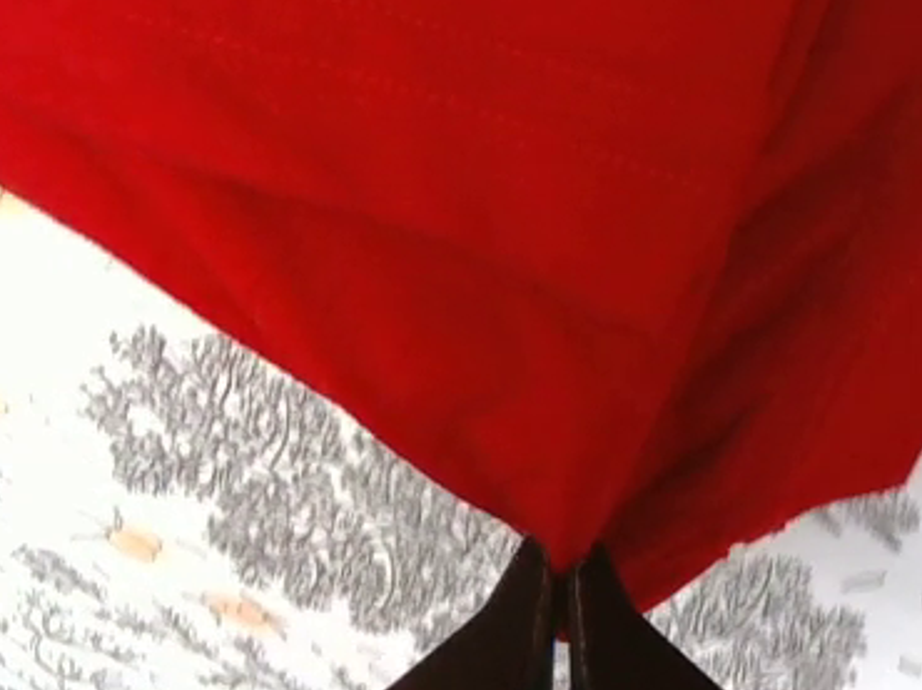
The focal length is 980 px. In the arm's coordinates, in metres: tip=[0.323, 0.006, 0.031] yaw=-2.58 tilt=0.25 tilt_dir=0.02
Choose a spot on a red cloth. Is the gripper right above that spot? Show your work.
Red cloth: at (639, 153)
Where the gripper would land: (588, 462)
Gap right in the picture ≈ 0.007 m
Gap up in the picture ≈ 0.058 m
Picture right, in the arm's axes = (cos(yaw), sin(yaw)) = (cos(-2.58), sin(-2.58)) = (-0.846, -0.533)
Picture up, in the arm's axes = (-sin(yaw), cos(yaw)) = (0.533, -0.846)
Move = gap right · picture right + gap up · picture up = 0.007 · (-0.846, -0.533) + 0.058 · (0.533, -0.846) = (0.025, -0.053) m
Goal = tip + move = (0.323, 0.006) + (0.025, -0.053) = (0.348, -0.047) m
Length of the move = √(0.025² + (-0.053)²) = 0.059 m
Lined up (within 0.02 m)? 0.059 ≥ 0.02, so no
